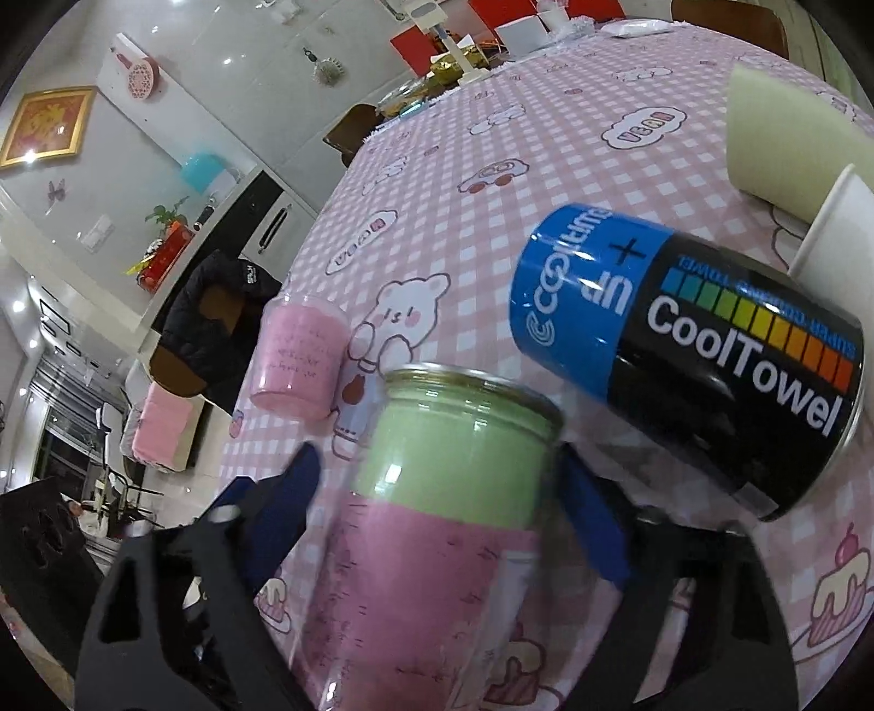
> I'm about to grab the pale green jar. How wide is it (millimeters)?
53 millimetres
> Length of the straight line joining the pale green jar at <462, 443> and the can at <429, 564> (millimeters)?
32 millimetres
